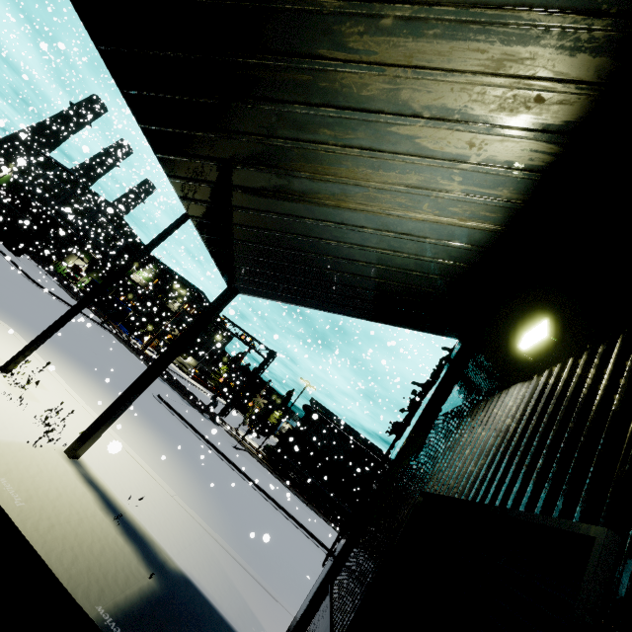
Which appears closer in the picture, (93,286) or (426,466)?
(426,466)

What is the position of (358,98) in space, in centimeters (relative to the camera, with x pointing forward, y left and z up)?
(356, -48, 246)

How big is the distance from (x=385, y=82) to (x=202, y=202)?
378cm

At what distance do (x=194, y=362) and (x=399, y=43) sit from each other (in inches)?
3076

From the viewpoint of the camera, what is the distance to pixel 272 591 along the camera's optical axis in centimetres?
823

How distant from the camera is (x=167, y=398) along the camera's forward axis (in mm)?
23078

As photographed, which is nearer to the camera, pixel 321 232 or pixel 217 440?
pixel 321 232

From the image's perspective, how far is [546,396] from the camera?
259cm

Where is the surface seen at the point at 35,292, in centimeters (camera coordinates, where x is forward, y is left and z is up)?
(2359, 2098, 173)

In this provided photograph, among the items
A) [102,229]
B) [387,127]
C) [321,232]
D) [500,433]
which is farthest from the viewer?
[102,229]

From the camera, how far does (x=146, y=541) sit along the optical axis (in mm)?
6277

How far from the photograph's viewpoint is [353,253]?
6.04m

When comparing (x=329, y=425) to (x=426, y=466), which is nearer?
(x=426, y=466)

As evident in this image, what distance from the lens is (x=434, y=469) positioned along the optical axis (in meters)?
4.17

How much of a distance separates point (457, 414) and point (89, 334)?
2837cm

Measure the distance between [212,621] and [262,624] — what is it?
1637mm

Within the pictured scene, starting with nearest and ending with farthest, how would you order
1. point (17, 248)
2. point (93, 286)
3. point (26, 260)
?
point (17, 248) → point (26, 260) → point (93, 286)

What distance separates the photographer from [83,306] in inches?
354

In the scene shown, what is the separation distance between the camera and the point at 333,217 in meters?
5.33

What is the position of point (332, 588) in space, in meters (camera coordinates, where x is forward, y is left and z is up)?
(5.46, -0.28, -4.70)

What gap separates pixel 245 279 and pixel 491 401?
614cm

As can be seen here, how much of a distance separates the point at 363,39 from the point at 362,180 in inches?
64.6

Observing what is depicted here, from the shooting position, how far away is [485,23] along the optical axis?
2.76m
